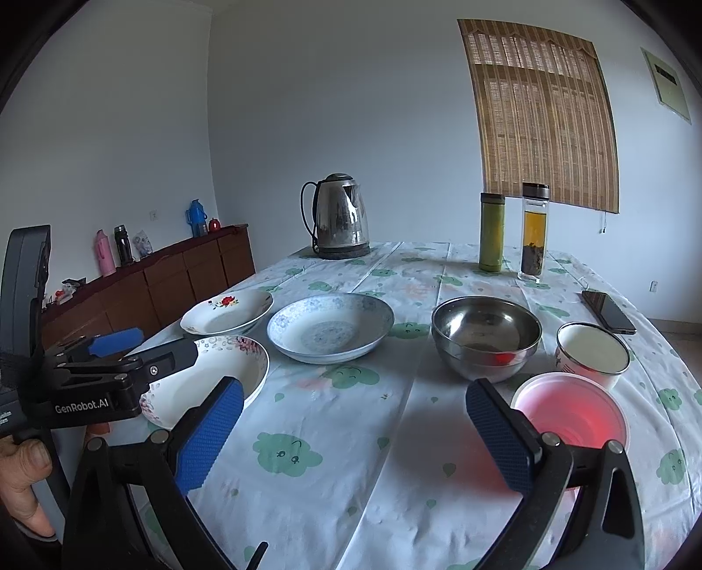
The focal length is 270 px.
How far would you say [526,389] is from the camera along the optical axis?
0.181 meters

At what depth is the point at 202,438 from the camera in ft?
0.243

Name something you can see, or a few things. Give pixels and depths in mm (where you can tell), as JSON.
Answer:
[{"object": "red plastic bowl", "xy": [570, 415], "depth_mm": 169}, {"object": "steel bowl", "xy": [486, 336], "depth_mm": 295}, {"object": "white enamel bowl", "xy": [592, 353]}, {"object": "phone", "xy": [608, 311]}, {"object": "wooden sideboard", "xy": [145, 285], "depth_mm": 1513}]

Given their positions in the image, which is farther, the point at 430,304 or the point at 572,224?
the point at 572,224

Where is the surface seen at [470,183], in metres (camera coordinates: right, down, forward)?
(0.809, -0.821, 1.621)

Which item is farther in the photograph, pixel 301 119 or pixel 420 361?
pixel 301 119

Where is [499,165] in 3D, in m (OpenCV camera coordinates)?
(1.025, -0.960, 1.524)

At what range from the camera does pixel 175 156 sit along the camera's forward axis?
6.267ft

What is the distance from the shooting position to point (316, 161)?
6.408 ft

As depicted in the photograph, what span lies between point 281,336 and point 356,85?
6.796 ft

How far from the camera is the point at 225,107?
1.995m

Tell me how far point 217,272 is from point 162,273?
58.0cm

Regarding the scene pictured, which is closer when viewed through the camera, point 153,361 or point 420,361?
point 153,361

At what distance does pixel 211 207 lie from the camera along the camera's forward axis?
246.8 cm

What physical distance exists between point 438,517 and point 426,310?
328 millimetres

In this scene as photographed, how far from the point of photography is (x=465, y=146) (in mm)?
1519

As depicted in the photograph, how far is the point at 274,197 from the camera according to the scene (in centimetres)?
222.9

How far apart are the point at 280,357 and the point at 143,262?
1.939 metres
